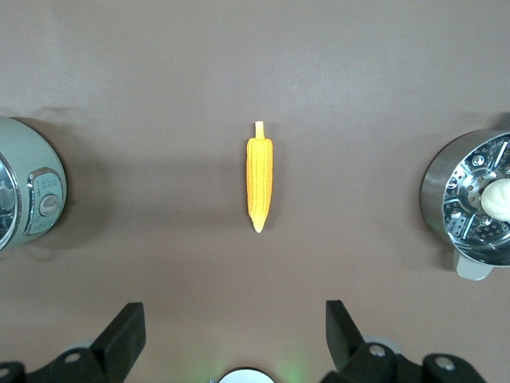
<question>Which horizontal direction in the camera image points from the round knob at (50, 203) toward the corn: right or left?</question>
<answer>Right</answer>
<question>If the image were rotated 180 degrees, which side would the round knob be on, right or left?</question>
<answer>Right</answer>
